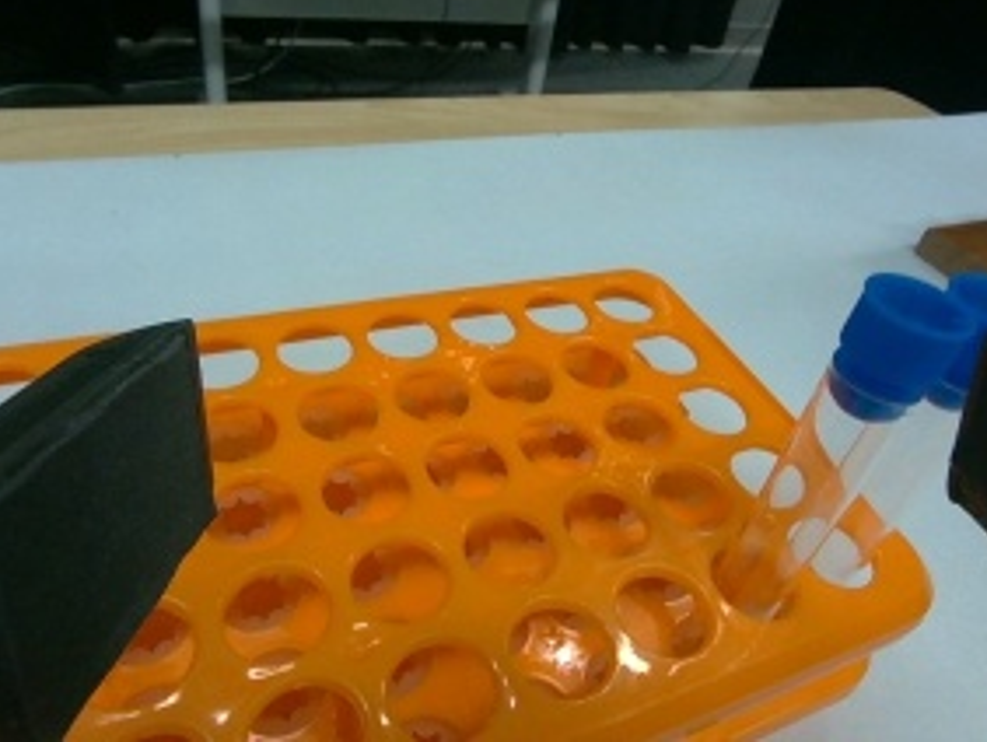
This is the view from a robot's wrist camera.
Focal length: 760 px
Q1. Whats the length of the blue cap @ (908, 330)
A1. 0.9 inches.

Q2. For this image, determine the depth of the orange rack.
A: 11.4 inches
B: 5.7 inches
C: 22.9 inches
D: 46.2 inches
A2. B

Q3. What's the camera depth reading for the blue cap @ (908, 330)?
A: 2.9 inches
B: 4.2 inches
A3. B

